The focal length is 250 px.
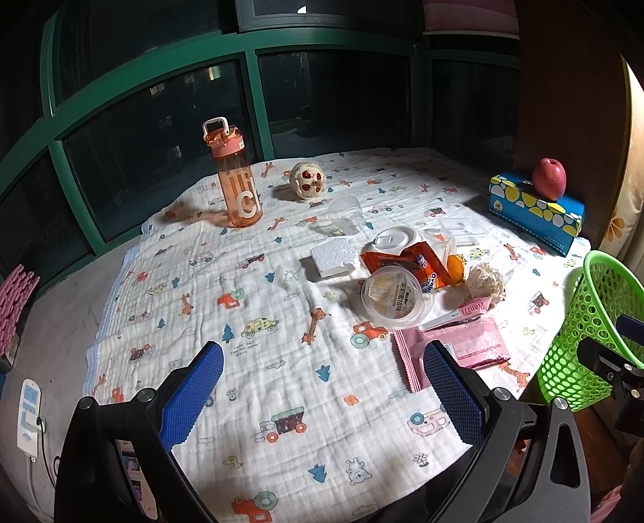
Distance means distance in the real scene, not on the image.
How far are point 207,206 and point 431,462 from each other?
28.17 inches

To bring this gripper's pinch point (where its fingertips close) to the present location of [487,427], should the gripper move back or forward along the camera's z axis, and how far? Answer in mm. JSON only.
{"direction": "back", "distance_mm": 77}

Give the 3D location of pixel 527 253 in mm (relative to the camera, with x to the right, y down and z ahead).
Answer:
(381, -37, 341)

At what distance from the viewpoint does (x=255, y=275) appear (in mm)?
385

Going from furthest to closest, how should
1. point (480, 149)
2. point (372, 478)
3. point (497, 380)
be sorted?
point (480, 149) > point (497, 380) > point (372, 478)

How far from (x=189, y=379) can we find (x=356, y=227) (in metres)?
0.413

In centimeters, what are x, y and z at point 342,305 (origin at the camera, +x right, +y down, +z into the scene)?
(2.7, 4.2, 32.1)

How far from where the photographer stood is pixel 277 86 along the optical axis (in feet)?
1.820

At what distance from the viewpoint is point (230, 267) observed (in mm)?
412

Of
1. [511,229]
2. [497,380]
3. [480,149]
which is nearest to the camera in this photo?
[497,380]

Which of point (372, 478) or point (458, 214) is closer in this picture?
point (372, 478)

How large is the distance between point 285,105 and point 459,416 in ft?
2.560

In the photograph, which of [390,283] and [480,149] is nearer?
[390,283]

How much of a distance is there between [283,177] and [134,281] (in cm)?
49.2

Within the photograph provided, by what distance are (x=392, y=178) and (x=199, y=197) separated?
548 millimetres

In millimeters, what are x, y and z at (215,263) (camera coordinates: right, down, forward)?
(-193, -18, 422)

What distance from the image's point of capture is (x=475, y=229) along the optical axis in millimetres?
416

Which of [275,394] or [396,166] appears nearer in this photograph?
[275,394]

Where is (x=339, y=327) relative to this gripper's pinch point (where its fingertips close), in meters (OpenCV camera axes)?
(0.022, 0.030, 0.165)

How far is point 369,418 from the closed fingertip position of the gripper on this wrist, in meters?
0.139

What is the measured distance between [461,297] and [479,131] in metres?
0.706

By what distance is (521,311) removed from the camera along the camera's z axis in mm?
258

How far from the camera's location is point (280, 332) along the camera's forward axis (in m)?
0.300

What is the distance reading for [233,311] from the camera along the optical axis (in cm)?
33.5

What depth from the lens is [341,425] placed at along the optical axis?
0.206 m

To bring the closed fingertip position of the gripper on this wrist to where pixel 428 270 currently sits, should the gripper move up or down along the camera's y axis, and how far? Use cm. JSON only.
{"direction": "up", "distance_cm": 3.8}

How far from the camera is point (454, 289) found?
0.315 m
